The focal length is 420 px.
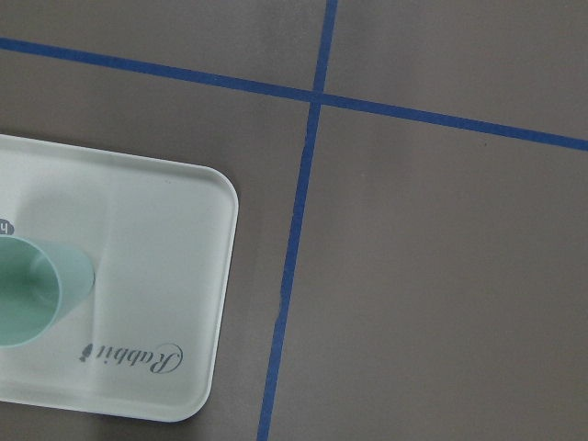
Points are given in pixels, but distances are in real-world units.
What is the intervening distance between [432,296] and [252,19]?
0.993 ft

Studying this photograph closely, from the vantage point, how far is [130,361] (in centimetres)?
37.5

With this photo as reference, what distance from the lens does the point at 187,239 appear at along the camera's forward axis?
378mm

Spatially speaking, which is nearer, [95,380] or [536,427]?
[95,380]

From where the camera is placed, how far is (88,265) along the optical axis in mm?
370

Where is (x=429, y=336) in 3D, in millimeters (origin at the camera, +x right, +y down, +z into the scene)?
(126, 110, 394)

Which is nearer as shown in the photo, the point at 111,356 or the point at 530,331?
the point at 111,356

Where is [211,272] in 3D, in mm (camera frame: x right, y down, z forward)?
(-74, 48, 380)

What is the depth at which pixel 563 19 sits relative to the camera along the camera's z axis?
15.83 inches

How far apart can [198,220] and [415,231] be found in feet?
0.651

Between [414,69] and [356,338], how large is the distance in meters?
0.255

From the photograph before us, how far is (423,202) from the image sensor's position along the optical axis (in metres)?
0.394

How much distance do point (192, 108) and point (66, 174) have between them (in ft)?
0.407

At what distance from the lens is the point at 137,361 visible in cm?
37.6

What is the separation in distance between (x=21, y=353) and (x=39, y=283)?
63 mm

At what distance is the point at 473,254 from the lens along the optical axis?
0.397m

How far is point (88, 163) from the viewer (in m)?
0.372

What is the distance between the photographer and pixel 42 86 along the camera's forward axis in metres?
0.373

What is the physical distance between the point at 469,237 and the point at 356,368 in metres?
0.161

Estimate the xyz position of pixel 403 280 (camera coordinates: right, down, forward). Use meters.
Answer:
(0.101, 0.057, 0.393)
